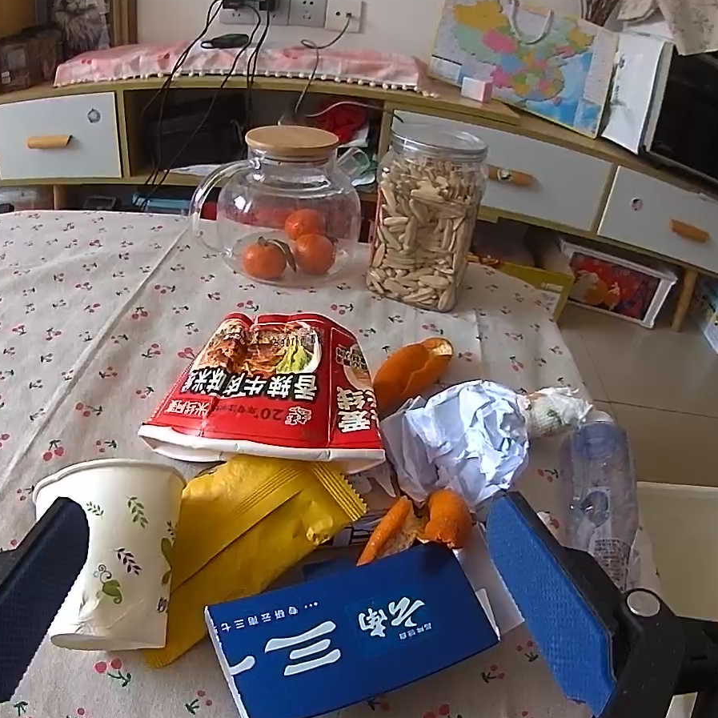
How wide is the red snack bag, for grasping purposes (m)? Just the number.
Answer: 0.113
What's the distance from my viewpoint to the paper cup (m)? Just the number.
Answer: 0.174
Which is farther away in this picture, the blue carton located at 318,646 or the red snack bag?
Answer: red snack bag
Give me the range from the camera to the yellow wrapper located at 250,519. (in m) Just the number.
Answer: 0.223
